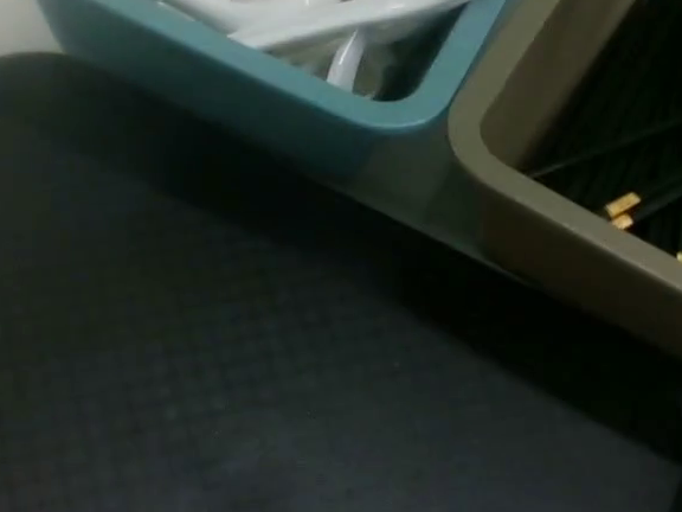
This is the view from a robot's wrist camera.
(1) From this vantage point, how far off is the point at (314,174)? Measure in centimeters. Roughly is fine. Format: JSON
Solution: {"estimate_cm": 53}
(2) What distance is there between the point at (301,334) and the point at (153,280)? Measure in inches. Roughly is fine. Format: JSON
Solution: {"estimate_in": 3}
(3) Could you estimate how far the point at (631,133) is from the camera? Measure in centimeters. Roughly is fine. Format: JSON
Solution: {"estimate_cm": 54}
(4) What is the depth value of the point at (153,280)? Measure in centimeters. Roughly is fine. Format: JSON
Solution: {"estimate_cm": 49}
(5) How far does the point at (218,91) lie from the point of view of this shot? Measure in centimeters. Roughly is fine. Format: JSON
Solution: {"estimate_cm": 49}
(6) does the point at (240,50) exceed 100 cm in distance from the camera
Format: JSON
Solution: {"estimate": false}
